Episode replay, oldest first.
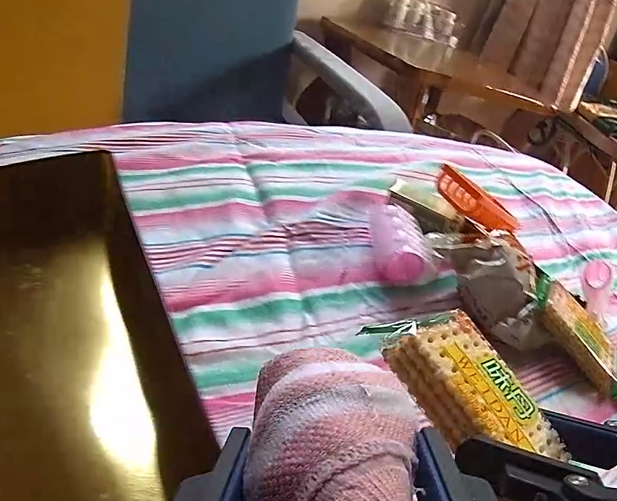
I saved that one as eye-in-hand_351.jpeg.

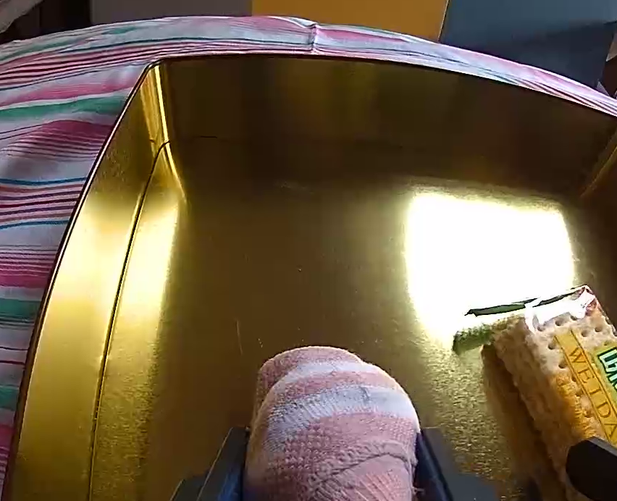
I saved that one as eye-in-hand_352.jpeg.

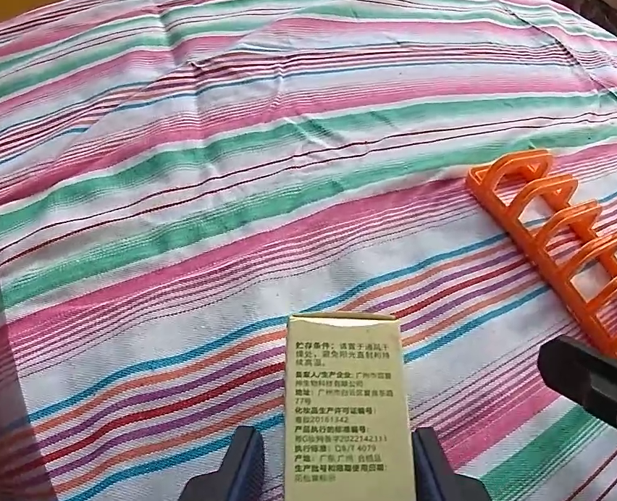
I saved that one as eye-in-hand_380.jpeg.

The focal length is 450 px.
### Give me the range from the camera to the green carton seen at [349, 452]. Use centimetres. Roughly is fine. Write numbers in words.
nine centimetres

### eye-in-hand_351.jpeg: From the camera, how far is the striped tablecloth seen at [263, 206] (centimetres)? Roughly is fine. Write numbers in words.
thirty-eight centimetres

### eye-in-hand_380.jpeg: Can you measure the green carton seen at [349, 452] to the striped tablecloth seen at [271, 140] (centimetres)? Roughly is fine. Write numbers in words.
sixteen centimetres

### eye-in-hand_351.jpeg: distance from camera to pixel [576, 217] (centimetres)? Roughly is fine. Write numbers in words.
fifty-three centimetres

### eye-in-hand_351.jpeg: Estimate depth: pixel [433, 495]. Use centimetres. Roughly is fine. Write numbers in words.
eight centimetres

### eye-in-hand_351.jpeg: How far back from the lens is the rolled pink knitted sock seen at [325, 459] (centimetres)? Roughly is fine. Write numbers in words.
nine centimetres

